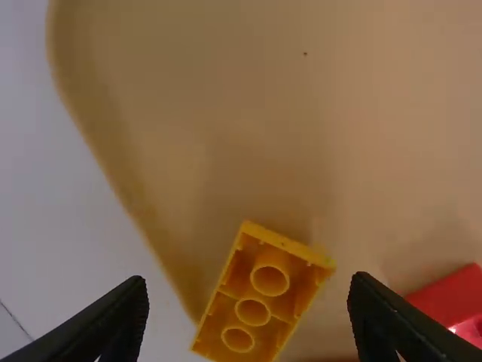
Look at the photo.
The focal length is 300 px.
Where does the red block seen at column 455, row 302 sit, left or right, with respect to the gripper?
The answer is right.
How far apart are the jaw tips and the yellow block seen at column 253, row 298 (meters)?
It measures 0.010 meters.
